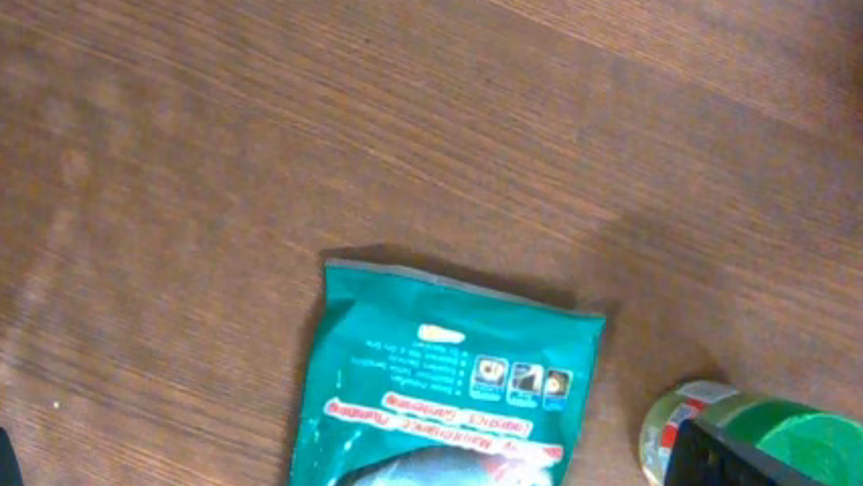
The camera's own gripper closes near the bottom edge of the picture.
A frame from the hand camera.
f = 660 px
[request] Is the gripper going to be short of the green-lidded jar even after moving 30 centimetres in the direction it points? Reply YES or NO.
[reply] NO
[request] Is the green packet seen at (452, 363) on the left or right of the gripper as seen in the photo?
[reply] right
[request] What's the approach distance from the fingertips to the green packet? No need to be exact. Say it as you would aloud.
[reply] eighteen centimetres
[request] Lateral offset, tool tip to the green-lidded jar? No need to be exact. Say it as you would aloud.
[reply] right by nineteen centimetres
